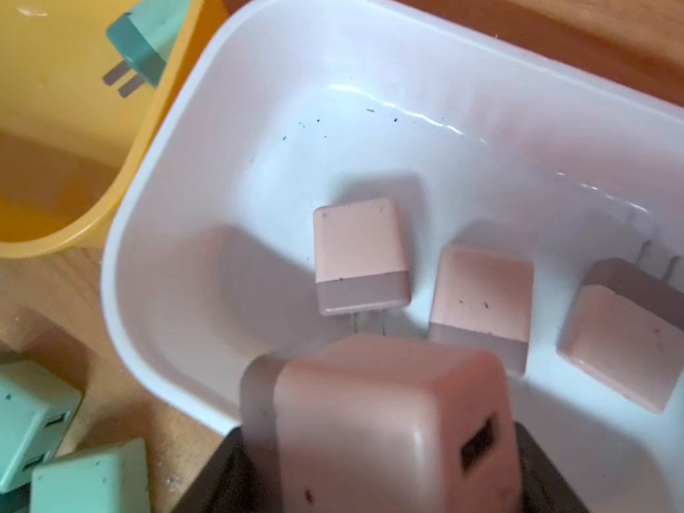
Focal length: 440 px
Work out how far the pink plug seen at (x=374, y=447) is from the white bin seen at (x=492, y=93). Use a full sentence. The Euclidean distance from the pink plug seen at (x=374, y=447) to the white bin seen at (x=492, y=93) measures 16.1 cm.
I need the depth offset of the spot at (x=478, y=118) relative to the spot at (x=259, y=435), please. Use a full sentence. The extra depth of the spot at (x=478, y=118) over the spot at (x=259, y=435) is 12.7 cm.
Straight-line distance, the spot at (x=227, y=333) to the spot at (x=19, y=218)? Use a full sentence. The 3D distance between the spot at (x=227, y=333) and the spot at (x=19, y=218) comes to 13.0 cm.
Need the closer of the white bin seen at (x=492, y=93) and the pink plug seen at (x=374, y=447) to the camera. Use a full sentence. When the white bin seen at (x=492, y=93) and the pink plug seen at (x=374, y=447) are compared by distance to the camera, the closer is the pink plug.
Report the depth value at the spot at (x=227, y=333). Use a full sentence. Looking through the camera, the spot at (x=227, y=333) is about 23.2 cm away.
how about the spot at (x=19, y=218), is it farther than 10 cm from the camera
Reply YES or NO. YES
